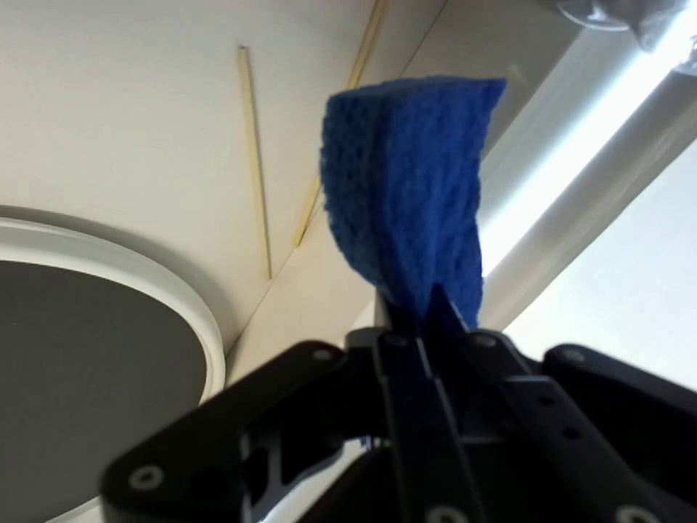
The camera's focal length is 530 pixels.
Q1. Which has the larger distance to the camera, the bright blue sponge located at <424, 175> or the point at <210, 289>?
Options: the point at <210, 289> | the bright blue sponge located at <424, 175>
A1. the point at <210, 289>

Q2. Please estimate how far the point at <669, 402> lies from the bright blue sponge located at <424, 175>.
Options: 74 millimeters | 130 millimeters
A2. 74 millimeters

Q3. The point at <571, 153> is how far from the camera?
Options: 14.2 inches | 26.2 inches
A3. 14.2 inches

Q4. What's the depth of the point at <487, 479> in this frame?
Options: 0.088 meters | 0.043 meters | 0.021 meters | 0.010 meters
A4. 0.088 meters

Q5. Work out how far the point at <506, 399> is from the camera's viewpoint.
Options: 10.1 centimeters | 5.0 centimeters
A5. 10.1 centimeters

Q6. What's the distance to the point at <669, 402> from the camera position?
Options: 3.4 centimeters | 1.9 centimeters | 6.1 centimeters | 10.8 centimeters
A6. 10.8 centimeters

